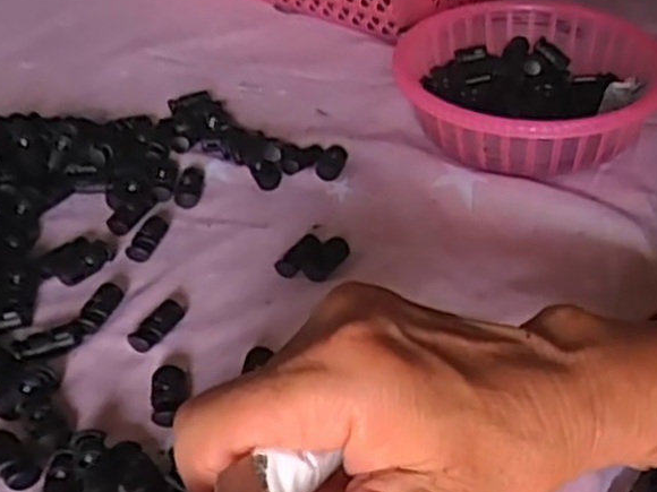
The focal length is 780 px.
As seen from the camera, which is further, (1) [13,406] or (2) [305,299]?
(2) [305,299]

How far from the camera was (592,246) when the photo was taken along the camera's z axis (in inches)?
15.86

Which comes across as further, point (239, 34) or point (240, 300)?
point (239, 34)

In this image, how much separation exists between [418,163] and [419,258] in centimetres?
8.0

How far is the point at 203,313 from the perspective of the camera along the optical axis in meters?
0.39

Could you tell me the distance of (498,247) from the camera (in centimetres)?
41.4

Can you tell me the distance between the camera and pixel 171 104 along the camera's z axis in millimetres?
537

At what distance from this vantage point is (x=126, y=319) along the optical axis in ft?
1.29

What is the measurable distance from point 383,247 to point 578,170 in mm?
132

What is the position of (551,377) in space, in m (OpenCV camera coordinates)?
(0.067, 0.040, 0.224)

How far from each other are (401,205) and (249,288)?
10.0 cm

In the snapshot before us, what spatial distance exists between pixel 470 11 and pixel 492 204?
6.43 inches

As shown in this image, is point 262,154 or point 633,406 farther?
point 262,154

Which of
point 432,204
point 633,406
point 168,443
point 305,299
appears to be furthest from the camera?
point 432,204

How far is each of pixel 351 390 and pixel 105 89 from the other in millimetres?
432

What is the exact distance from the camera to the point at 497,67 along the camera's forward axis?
0.51m

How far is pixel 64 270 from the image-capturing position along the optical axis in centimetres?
42.2

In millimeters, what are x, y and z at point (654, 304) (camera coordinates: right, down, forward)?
(168, 30, 379)

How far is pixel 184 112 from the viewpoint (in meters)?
0.53

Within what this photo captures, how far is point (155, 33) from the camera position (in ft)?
2.05

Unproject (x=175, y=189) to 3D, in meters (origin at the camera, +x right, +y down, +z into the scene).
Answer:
(-0.084, -0.031, 0.470)

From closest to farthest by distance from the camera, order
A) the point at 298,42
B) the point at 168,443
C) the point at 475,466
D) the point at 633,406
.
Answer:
the point at 475,466 → the point at 633,406 → the point at 168,443 → the point at 298,42

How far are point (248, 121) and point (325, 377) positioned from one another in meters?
0.36
